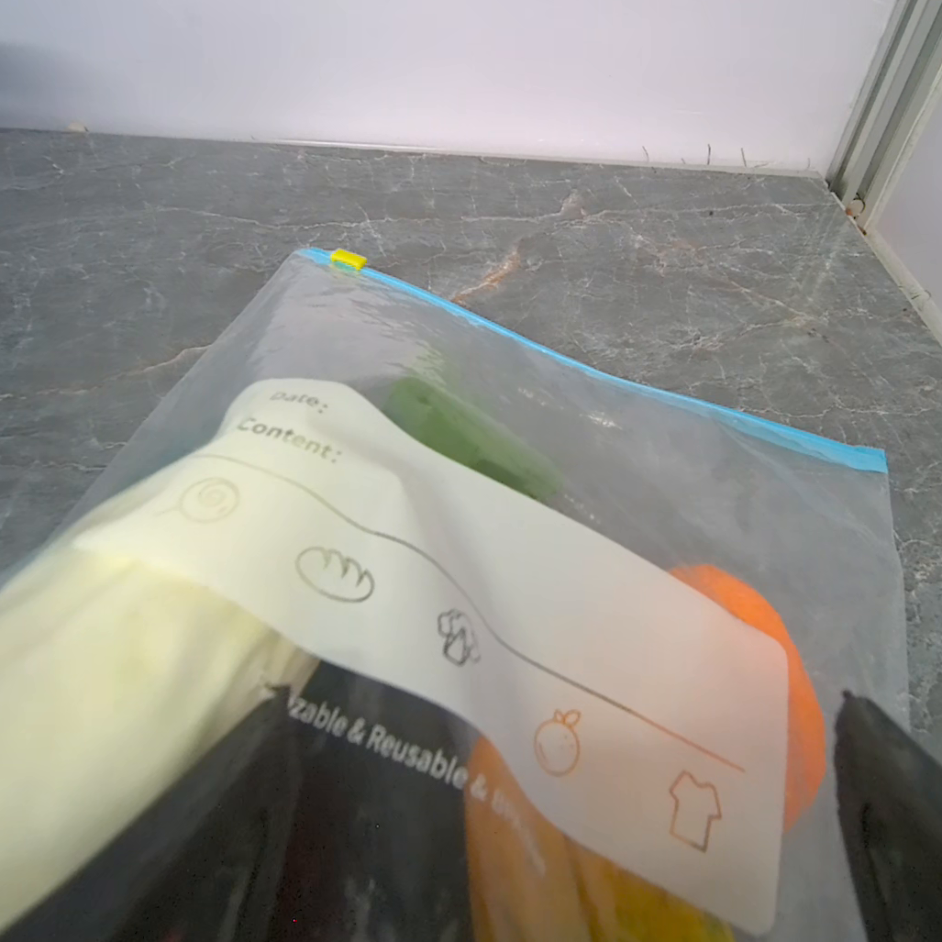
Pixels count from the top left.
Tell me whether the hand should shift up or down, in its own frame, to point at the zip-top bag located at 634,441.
Down.
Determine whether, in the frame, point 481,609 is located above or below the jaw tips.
Above.
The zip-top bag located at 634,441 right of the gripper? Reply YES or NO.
YES.
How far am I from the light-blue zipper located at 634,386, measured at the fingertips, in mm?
Approx. 188 millimetres.
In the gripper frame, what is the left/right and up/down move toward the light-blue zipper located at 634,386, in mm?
Right 34 millimetres; down 38 millimetres.
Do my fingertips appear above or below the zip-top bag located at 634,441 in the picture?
Below.
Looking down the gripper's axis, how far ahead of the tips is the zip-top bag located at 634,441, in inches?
Approx. 6.0 inches.
